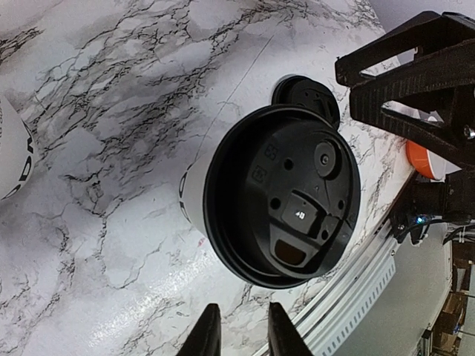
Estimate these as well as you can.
The black lid at pixel [280, 199], relative to the gripper: left side or right side? -> right
How far forward is the black lid at pixel [280, 199], measured from the fingertips along where the gripper points? (Unit: centimeters) Just the number. -> 2.6
To aim at the black lid at pixel [280, 199], must I shift up or down in what my camera sees? -> up
